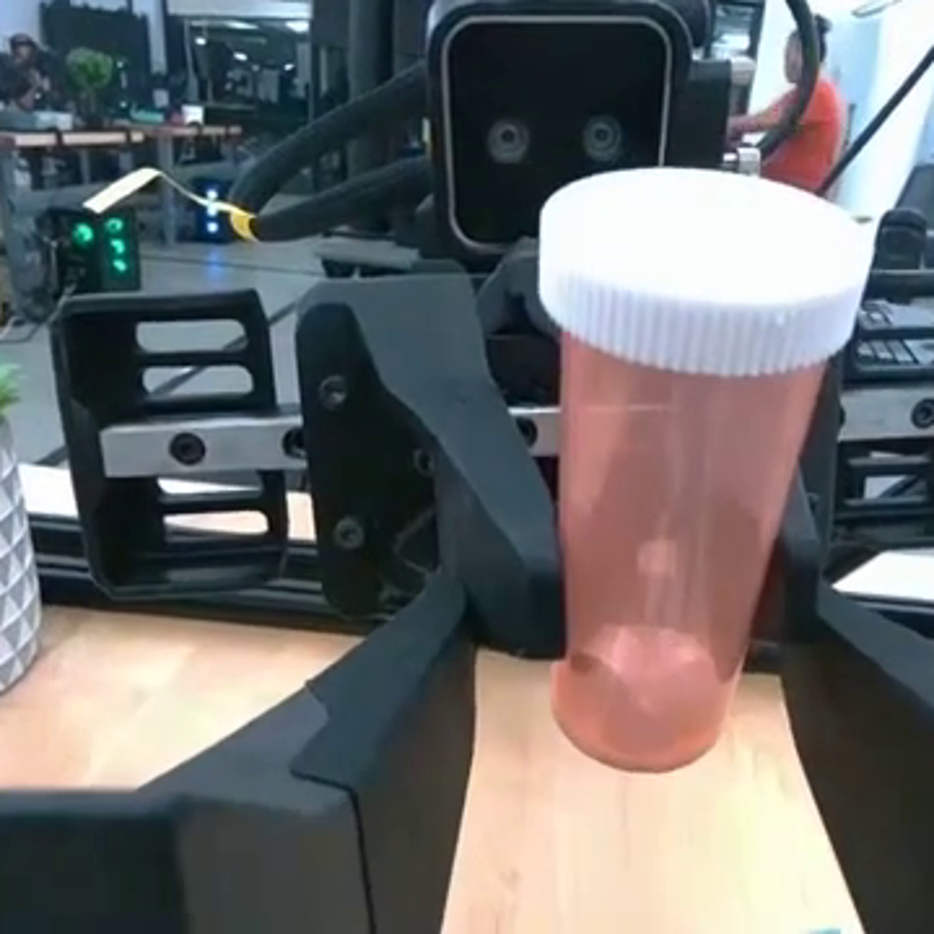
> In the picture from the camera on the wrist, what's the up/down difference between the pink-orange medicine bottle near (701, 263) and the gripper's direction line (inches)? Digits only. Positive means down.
-1.9
